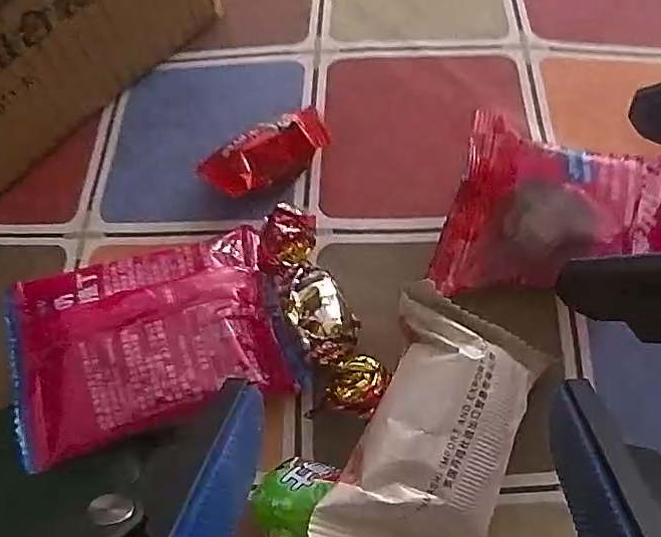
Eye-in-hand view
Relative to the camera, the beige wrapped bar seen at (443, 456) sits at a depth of 123 millimetres.
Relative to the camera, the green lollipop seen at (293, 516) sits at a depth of 129 millimetres.
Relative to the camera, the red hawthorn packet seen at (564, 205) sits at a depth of 149 millimetres.
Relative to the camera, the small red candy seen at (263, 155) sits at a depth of 181 millimetres.
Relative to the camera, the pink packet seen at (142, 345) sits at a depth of 153 millimetres.
